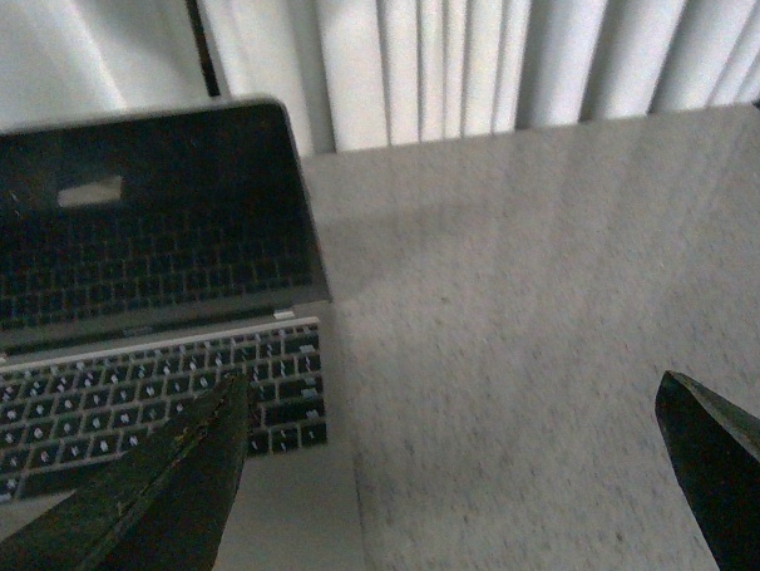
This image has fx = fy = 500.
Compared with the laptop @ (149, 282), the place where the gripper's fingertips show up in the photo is lower.
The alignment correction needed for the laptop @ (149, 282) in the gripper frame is 0.184 metres to the left and 0.108 metres down.
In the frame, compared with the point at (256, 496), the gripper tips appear higher.
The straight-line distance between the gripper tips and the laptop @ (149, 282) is 0.307 metres.
